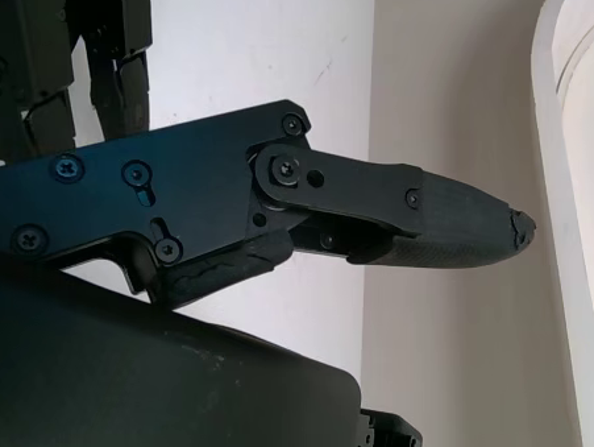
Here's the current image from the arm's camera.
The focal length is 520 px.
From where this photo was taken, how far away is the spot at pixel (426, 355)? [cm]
About 76.0 cm.
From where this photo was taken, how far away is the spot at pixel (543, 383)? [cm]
About 68.2 cm.
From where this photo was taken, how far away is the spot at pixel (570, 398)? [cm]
About 58.7 cm.
